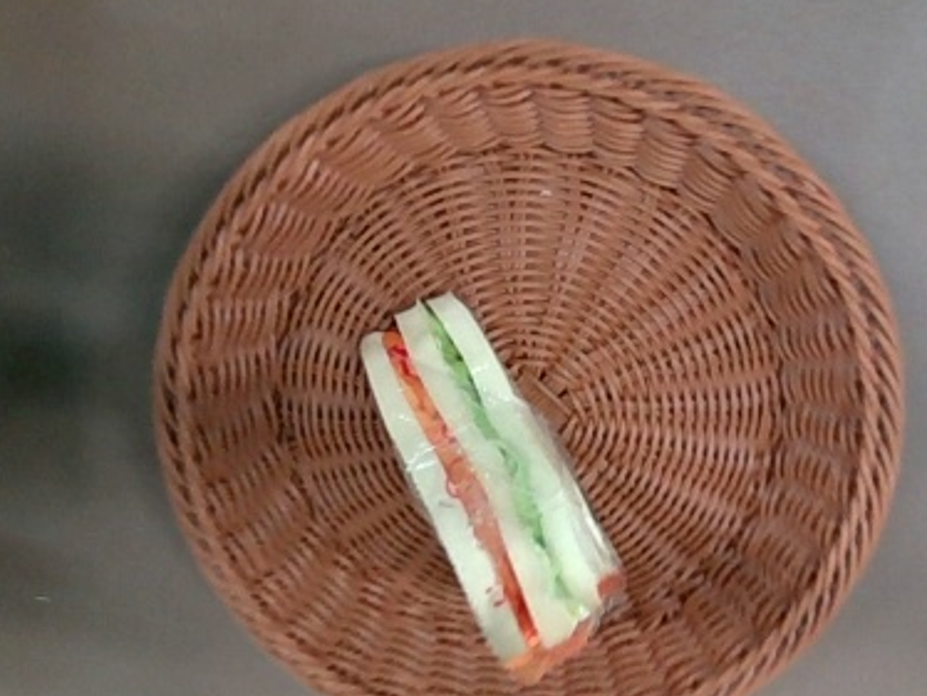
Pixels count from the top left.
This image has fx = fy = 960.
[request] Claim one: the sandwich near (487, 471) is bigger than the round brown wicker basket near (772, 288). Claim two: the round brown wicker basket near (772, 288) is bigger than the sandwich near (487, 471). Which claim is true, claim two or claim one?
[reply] Claim two.
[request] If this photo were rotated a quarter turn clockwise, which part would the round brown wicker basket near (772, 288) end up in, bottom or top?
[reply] Bottom.
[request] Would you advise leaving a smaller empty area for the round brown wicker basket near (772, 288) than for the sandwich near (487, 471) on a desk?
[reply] No.
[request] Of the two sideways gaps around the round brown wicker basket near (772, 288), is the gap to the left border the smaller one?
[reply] No.
